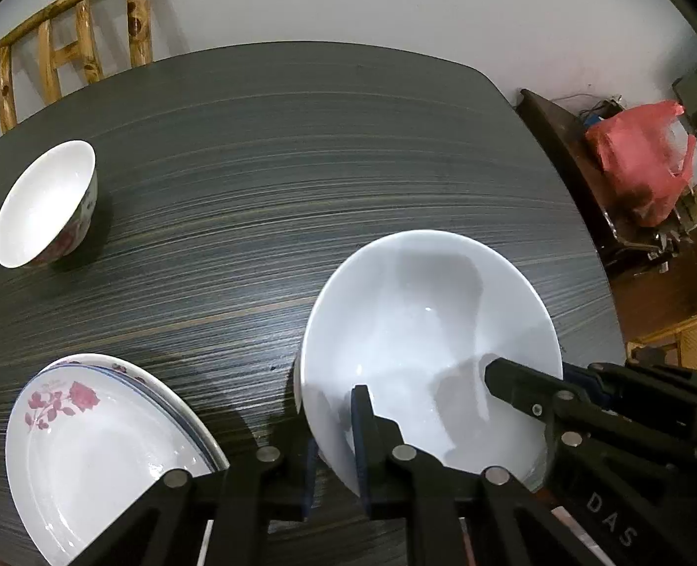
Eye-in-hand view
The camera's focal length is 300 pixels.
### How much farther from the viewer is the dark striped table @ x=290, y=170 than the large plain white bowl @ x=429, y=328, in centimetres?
8.9 centimeters

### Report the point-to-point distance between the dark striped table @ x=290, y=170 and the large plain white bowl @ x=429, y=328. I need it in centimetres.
16.4 centimeters

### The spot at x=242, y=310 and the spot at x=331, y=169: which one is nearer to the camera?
The spot at x=242, y=310

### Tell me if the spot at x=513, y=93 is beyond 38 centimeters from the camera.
Yes

